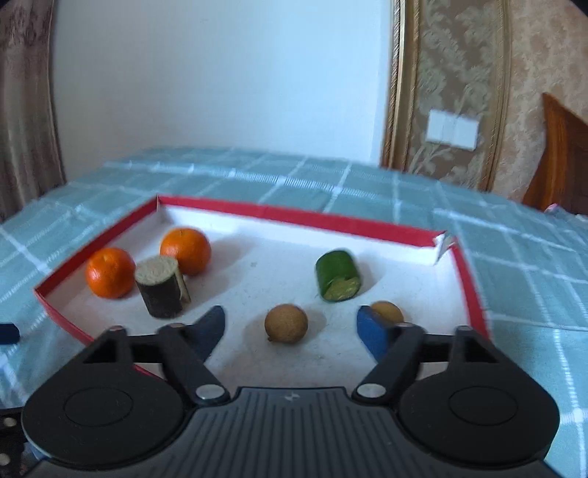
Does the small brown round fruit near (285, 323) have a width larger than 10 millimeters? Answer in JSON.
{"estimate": true}
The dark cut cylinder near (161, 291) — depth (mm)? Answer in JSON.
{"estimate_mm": 168}
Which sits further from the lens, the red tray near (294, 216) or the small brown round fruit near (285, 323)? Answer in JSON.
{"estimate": "red tray"}
